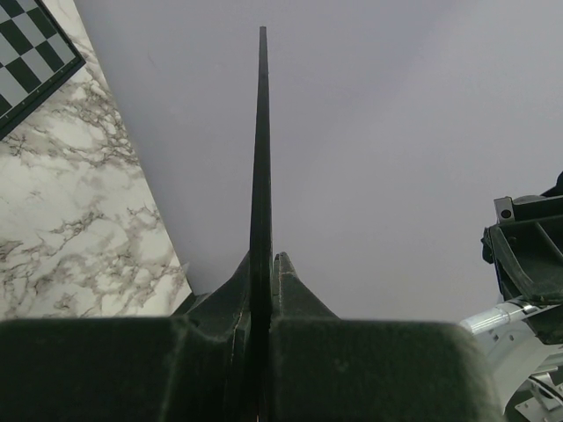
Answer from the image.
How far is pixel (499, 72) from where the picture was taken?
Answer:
57.5 centimetres
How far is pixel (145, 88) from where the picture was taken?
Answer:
66.0 centimetres
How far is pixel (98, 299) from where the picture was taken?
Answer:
45.9 centimetres
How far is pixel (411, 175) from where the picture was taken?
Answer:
63.3 centimetres
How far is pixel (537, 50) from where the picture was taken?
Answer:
56.1 centimetres
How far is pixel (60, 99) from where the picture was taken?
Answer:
49.7 centimetres
